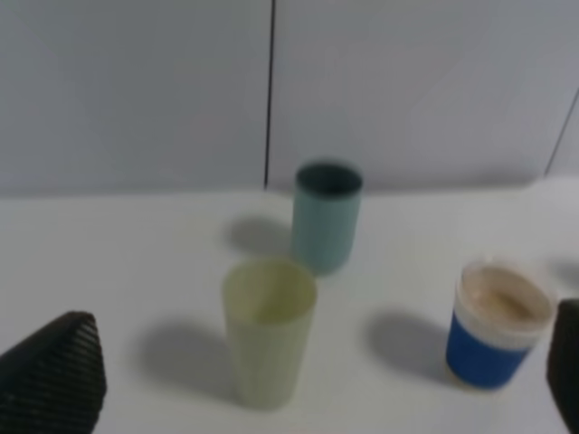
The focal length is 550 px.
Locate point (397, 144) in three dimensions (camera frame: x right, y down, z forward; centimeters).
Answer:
(12.8, -9.5, 68.5)

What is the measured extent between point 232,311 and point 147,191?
12.50 inches

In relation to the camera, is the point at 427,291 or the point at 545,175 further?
the point at 545,175

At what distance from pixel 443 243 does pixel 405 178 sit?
5.83 inches

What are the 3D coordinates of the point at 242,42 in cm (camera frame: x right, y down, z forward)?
(-5.4, -18.8, 58.0)

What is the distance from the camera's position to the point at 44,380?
9.1 centimetres

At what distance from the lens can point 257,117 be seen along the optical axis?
24.99 inches

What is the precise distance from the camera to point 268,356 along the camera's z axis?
1.226ft

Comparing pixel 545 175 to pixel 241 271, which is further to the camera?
pixel 545 175

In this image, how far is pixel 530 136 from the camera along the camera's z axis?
714 millimetres

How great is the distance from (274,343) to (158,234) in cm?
25.0

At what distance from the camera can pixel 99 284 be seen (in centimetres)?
50.4

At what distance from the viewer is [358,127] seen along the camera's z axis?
662mm

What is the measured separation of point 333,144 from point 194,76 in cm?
18.4

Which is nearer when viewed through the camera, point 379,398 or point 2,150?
point 379,398

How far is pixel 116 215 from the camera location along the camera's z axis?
596 mm

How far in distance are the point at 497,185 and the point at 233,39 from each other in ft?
1.307

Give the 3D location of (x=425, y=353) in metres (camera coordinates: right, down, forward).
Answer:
(0.109, 0.111, 0.460)

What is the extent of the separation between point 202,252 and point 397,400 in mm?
240

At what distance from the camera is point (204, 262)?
540mm

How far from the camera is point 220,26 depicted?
56.7 cm
